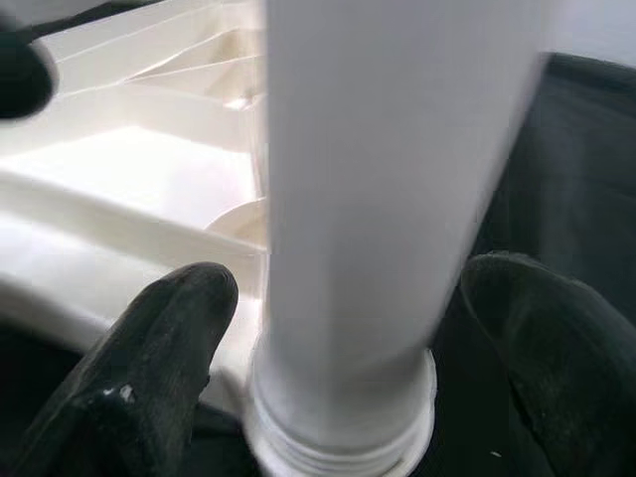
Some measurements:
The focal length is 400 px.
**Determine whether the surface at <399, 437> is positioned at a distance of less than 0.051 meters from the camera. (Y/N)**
N.

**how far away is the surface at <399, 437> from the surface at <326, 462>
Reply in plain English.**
A straight line from the surface at <326, 462> to the surface at <399, 437> would be 0.017 meters long.

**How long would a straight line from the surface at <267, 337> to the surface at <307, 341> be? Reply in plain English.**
Straight-line distance, the surface at <267, 337> to the surface at <307, 341>: 0.017 meters.

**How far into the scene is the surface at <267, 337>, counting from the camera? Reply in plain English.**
Seen from the camera, the surface at <267, 337> lies at a depth of 0.089 meters.

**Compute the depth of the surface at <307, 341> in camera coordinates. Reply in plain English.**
From the viewpoint of this photo, the surface at <307, 341> is 0.075 meters away.

